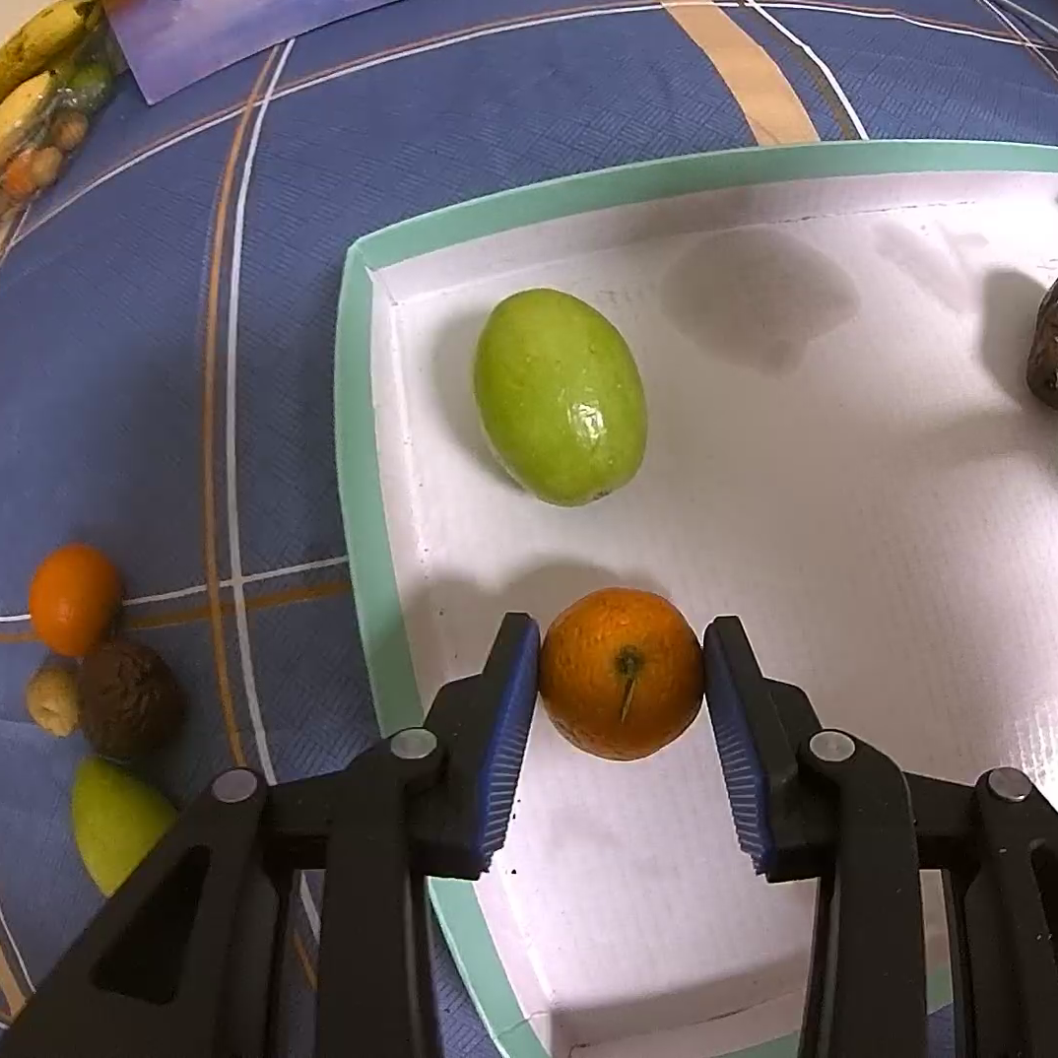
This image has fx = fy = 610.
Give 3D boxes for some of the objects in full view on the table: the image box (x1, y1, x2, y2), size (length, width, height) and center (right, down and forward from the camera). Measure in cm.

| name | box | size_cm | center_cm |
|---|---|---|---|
| green pear | [473, 289, 647, 506] | [4.5, 3.4, 3.6] | [0.8, -2.7, 13.8] |

